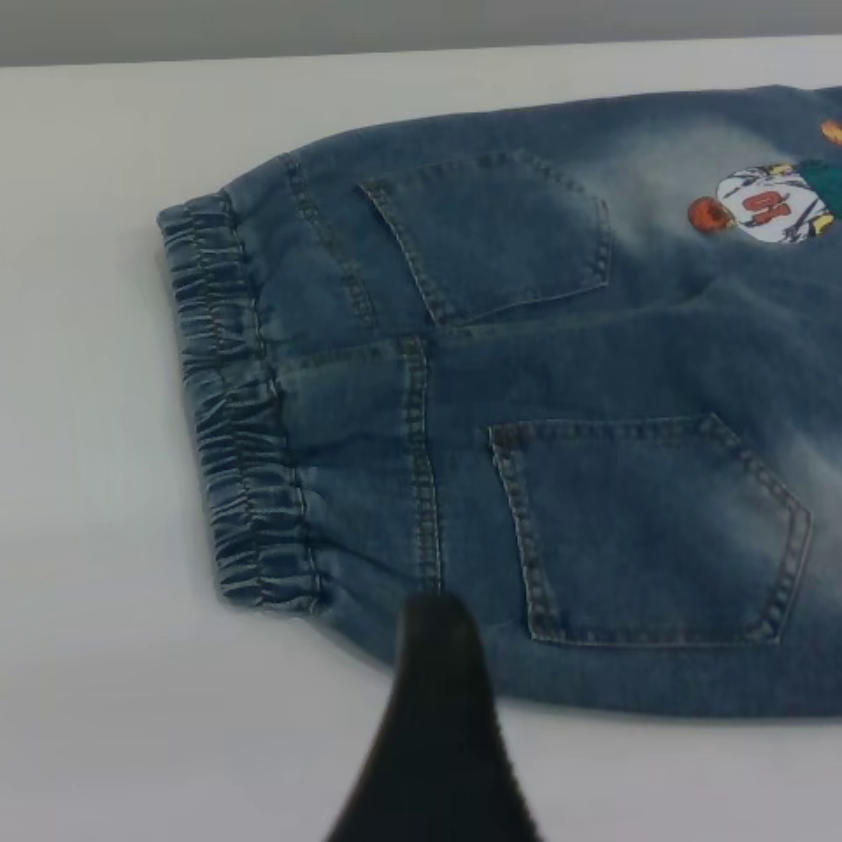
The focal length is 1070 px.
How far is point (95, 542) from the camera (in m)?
0.511
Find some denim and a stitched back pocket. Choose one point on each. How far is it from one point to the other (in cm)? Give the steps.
Denim: pixel (513, 360), depth ≈ 52.7 cm
Stitched back pocket: pixel (660, 535), depth ≈ 47.6 cm
Gap across the image ≈ 9.7 cm
Depth gap = 52.7 − 47.6 = 5.1 cm
Straight-line distance = √(gap across the image² + depth gap²) = √(9.7² + 5.1²) = 11.0 cm
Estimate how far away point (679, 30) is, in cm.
87.4
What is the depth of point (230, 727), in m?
0.464
